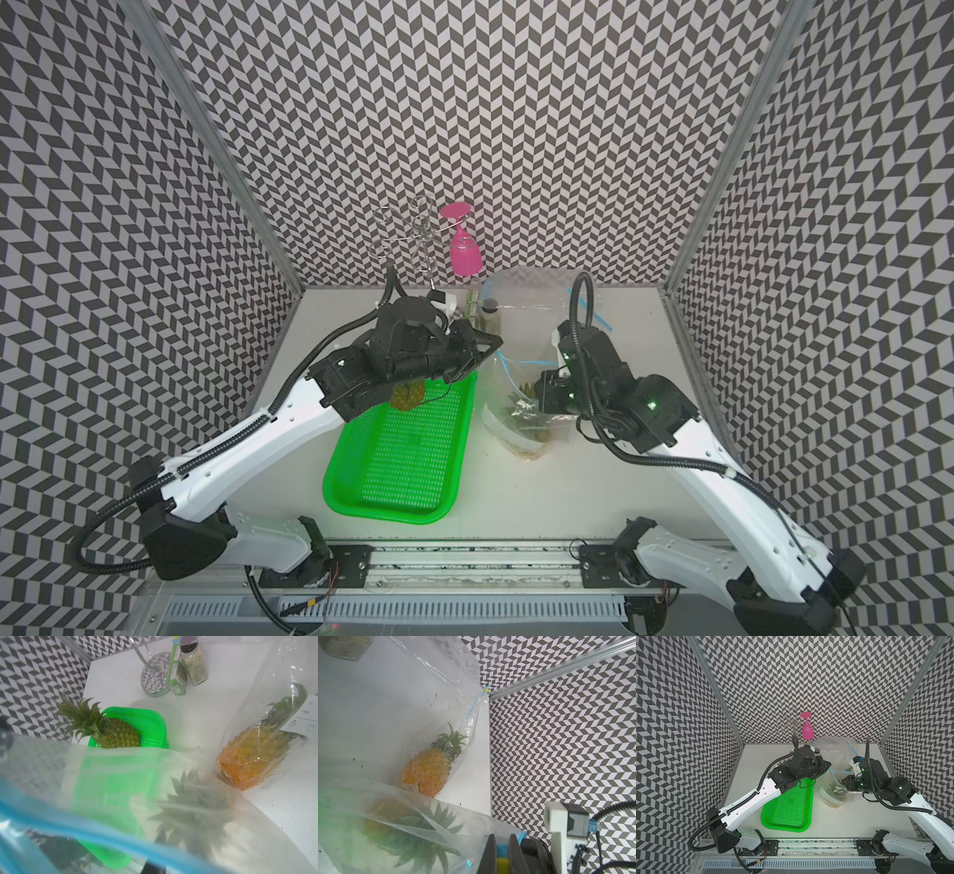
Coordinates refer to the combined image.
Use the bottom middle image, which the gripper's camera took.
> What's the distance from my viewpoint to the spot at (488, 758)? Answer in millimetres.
approx. 719 mm
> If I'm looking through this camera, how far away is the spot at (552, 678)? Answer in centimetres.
approx. 59.4 cm
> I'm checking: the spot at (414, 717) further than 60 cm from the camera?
no
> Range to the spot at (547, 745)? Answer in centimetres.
approx. 59.3 cm
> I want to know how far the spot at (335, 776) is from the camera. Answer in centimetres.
approx. 28.4 cm
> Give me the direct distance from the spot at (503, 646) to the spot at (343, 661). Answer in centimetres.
approx. 45.7 cm
